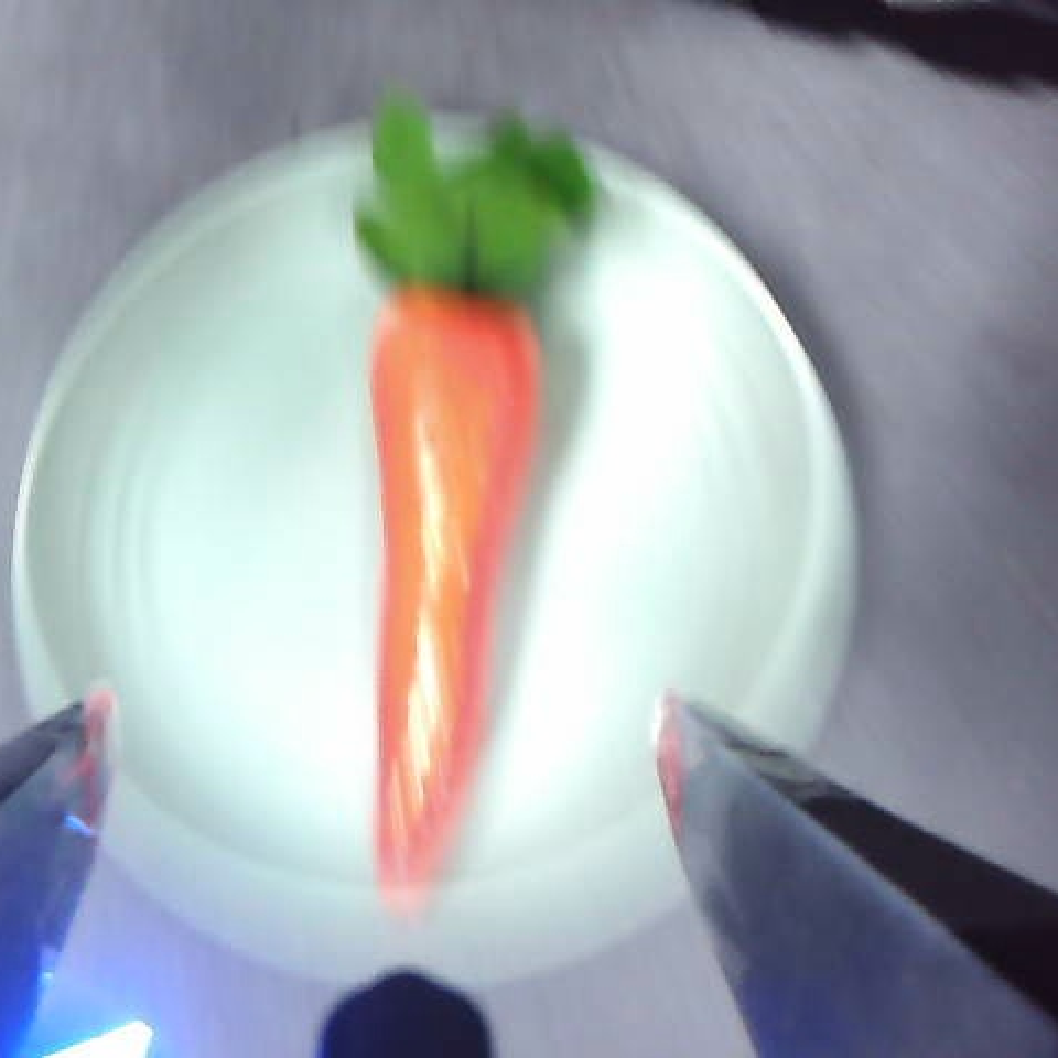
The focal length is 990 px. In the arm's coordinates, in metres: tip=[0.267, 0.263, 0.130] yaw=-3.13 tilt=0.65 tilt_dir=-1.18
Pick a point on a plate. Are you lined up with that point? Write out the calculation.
Plate: at (199, 530)
Spot straight below the gripper: (516, 737)
Offset right in the image ≈ -0.087 m
Offset up in the image ≈ 0.056 m
Image right, in the arm's axes = (cos(yaw), sin(yaw)) = (cos(-3.13), sin(-3.13)) = (-1.000, -0.012)
Image up, in the arm's axes = (-sin(yaw), cos(yaw)) = (0.012, -1.000)
Move = offset right × image right + offset up × image up = -0.087 × (-1.000, -0.012) + 0.056 × (0.012, -1.000) = (0.088, -0.055) m
New position = tip + move = (0.267, 0.263) + (0.088, -0.055) = (0.355, 0.208) m
Length of the move = √(0.088² + (-0.055)²) = 0.104 m
Lined up (within 0.02 m)? 0.104 ≥ 0.02, so no
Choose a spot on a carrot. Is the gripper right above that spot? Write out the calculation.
Carrot: at (450, 488)
Spot straight below the gripper: (516, 737)
Offset right in the image ≈ -0.008 m
Offset up in the image ≈ 0.054 m
Image right, in the arm's axes = (cos(yaw), sin(yaw)) = (cos(-3.13), sin(-3.13)) = (-1.000, -0.012)
Image up, in the arm's axes = (-sin(yaw), cos(yaw)) = (0.012, -1.000)
Move = offset right × image right + offset up × image up = -0.008 × (-1.000, -0.012) + 0.054 × (0.012, -1.000) = (0.009, -0.054) m
New position = tip + move = (0.267, 0.263) + (0.009, -0.054) = (0.276, 0.209) m
Length of the move = √(0.009² + (-0.054)²) = 0.055 m
Lined up (within 0.02 m)? 0.055 ≥ 0.02, so no
